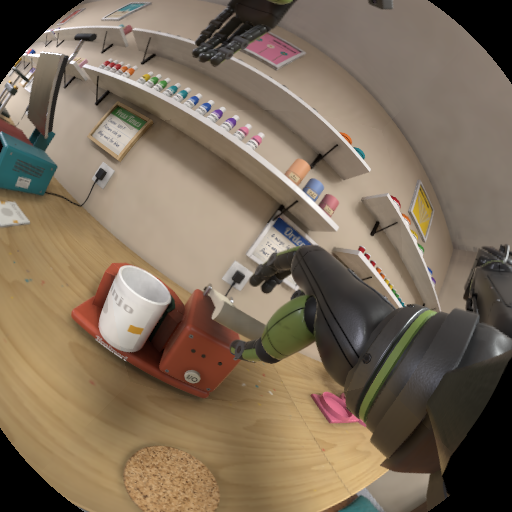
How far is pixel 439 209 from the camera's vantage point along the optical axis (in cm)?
100.9

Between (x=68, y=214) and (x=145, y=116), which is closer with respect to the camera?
(x=68, y=214)

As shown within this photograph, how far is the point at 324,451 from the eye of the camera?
19.9 centimetres

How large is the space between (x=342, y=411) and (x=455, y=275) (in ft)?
6.043

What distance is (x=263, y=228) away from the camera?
2.213 ft

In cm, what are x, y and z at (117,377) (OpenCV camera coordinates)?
(-17.8, 15.6, 15.5)

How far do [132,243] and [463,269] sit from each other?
2.504 meters

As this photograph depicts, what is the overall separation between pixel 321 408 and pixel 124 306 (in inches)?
20.31

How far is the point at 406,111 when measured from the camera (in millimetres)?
642

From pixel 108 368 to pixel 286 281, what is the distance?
622mm

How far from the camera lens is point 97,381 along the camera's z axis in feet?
0.410

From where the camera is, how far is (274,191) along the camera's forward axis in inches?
23.74

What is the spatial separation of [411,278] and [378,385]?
138.1 centimetres

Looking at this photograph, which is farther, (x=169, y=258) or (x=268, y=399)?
(x=169, y=258)

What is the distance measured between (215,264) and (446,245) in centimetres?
202.3

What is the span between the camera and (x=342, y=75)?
2.179ft

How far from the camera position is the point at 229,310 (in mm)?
181

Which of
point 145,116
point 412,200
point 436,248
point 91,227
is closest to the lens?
point 91,227

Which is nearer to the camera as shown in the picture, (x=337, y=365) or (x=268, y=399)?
(x=337, y=365)

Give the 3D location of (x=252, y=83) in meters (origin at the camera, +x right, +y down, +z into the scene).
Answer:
(-0.013, -0.649, 0.486)

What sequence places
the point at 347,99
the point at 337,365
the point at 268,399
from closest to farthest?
the point at 337,365 < the point at 268,399 < the point at 347,99

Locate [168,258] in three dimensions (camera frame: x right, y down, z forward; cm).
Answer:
(-30.9, 0.9, 60.8)

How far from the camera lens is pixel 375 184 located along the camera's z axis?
0.782m
